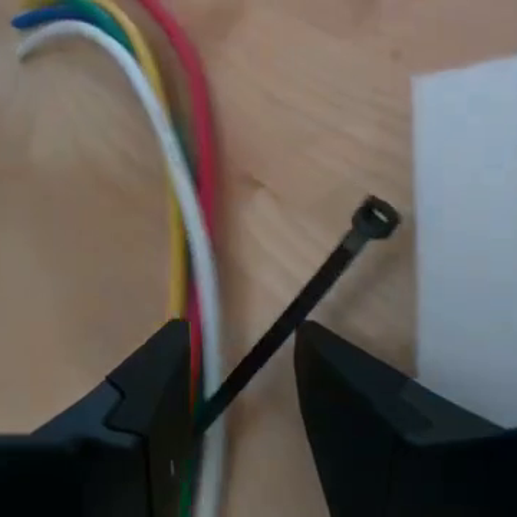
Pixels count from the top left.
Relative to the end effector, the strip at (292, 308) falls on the right.
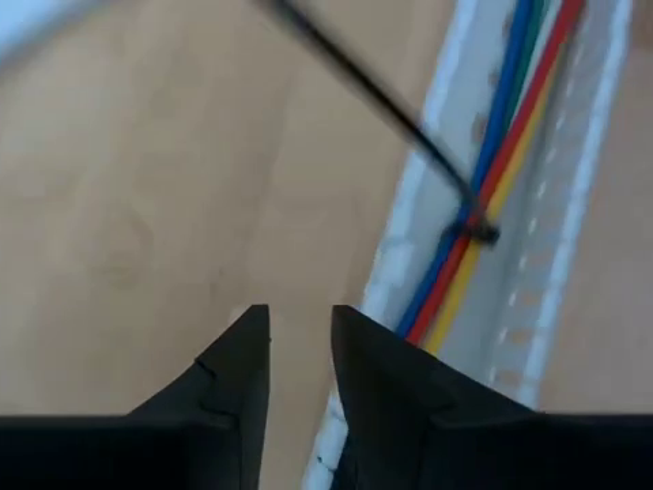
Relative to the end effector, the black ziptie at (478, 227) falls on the right.
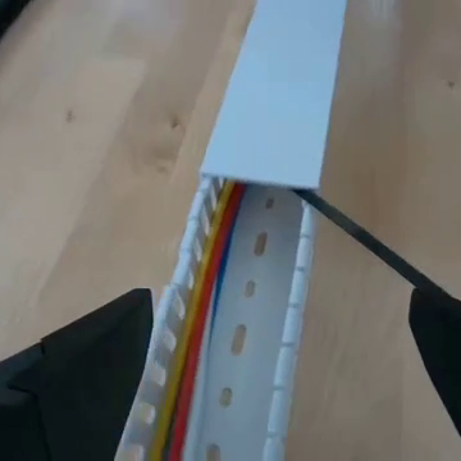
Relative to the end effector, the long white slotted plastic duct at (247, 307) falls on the left.
